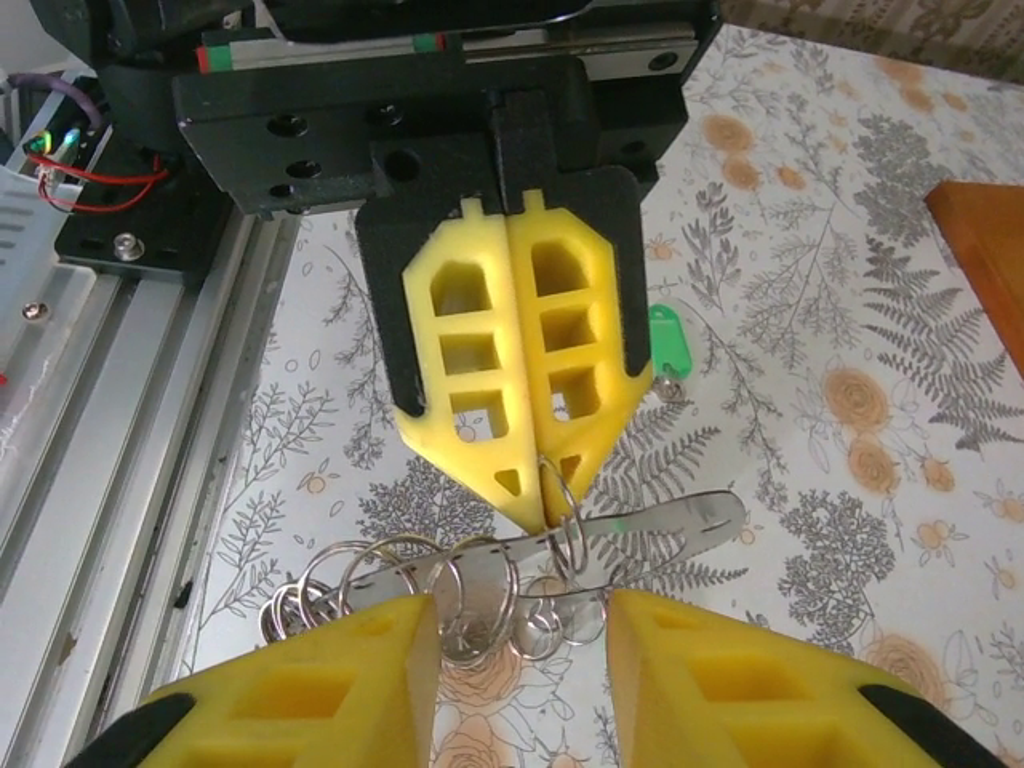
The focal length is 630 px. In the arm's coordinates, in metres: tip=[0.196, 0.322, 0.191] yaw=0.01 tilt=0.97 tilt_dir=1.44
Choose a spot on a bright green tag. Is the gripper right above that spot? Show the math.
Bright green tag: pixel (669, 351)
Going straight down, the gripper lands at: (430, 695)
Error right in the image ≈ 0.121 m
Error up in the image ≈ 0.168 m
Image right, in the arm's axes = (cos(yaw), sin(yaw)) = (cos(0.01), sin(0.01)) = (1.000, 0.010)
Image up, in the arm's axes = (-sin(yaw), cos(yaw)) = (-0.010, 1.000)
Move = error right * image right + error up * image up = 0.121 * (1.000, 0.010) + 0.168 * (-0.010, 1.000) = (0.119, 0.169) m
Goal = tip + move = (0.196, 0.322) + (0.119, 0.169) = (0.315, 0.491) m
Length of the move = sqrt(0.119^2 + 0.169^2) = 0.207 m
Lined up (within 0.02 m)? 0.207 >= 0.02, so no
